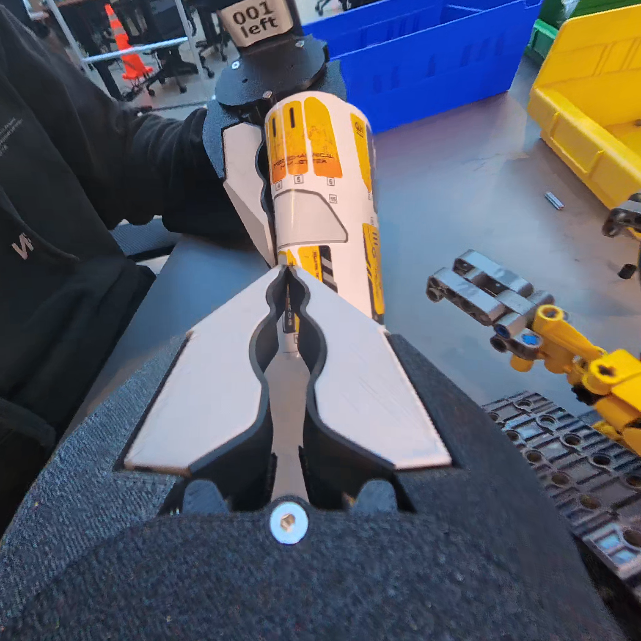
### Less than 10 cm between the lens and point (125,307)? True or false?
False.

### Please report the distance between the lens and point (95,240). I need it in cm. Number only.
28.9

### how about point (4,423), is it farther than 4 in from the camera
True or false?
True.

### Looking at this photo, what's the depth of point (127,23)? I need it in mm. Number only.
2855

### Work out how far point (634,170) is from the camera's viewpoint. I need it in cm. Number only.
25.1

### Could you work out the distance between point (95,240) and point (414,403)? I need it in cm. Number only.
32.2

